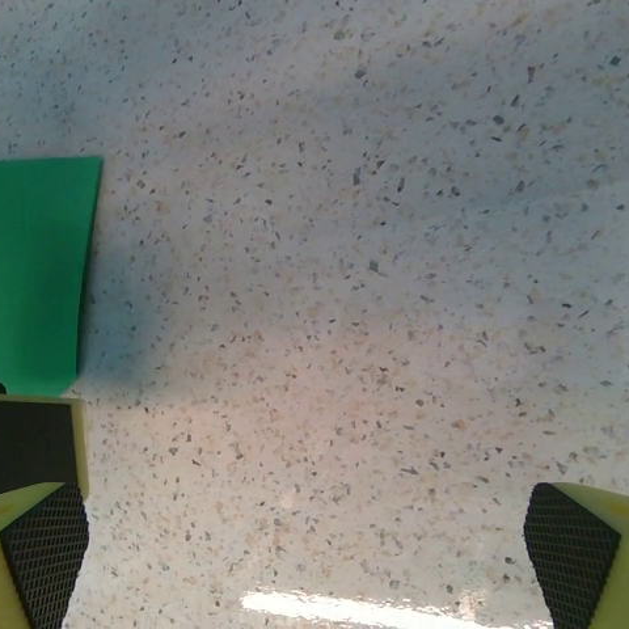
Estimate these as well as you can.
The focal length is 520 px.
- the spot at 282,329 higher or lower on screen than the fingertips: higher
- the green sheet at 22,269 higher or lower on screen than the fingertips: higher
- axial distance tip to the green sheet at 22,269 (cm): 17
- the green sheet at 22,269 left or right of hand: left
